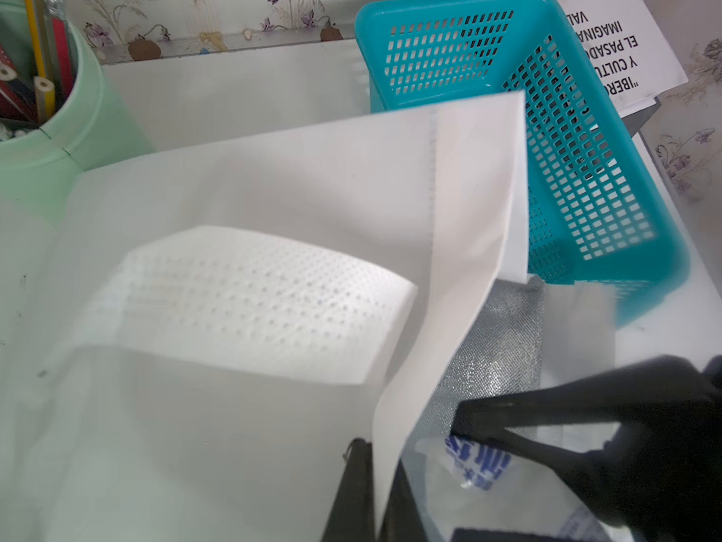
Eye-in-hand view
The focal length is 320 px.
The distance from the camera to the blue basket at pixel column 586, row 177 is 38.1 cm.
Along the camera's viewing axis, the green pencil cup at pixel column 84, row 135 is 20.4 cm out.
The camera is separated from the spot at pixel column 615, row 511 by 11.5 cm.
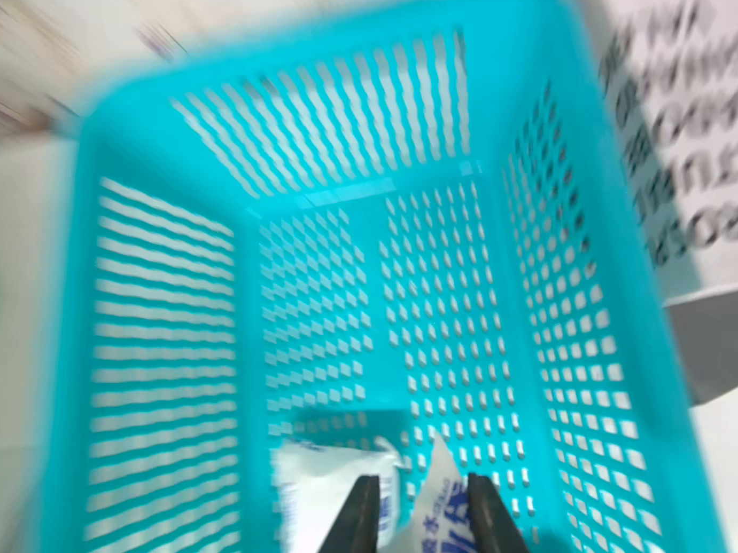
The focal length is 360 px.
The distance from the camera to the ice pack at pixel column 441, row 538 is 7.1 cm.
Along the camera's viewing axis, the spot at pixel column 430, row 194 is 26.9 cm out.
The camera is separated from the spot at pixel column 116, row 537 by 18.4 cm.
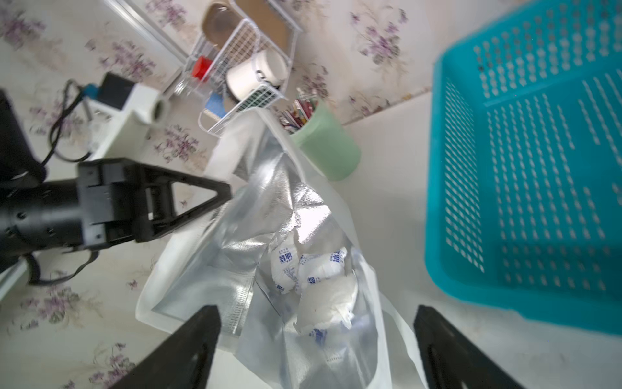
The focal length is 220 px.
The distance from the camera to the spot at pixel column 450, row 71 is 33.2 cm.
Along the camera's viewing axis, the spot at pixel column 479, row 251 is 25.0 cm out.
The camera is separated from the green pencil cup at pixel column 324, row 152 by 46.0 cm.
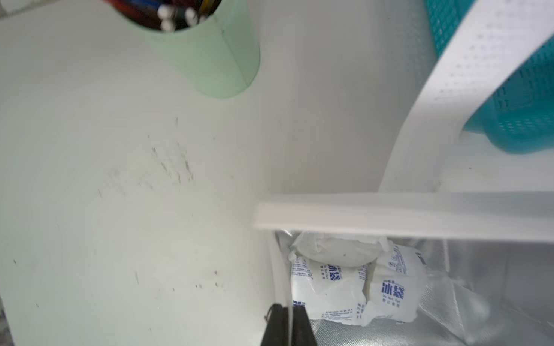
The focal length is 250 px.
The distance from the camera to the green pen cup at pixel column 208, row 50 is 22.2 cm.
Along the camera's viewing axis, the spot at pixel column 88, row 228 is 36.0 cm out.
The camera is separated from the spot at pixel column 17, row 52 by 36.7 cm.
